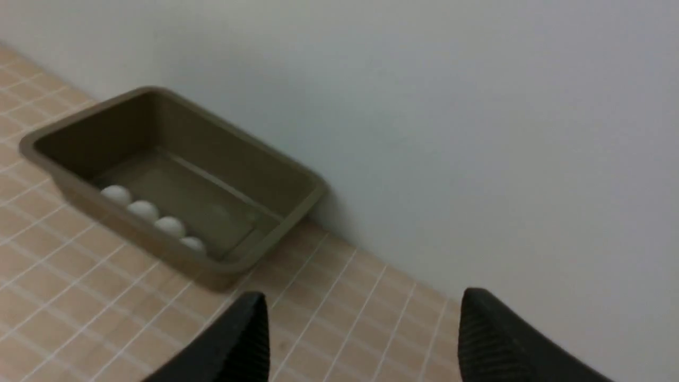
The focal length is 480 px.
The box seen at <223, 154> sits 68.2cm from the camera.
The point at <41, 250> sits 54.4cm from the camera.
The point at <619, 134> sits 46.7cm from the camera.
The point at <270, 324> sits 55.8cm from the camera.
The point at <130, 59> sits 69.4cm from the camera.
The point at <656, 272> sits 52.4cm from the camera.
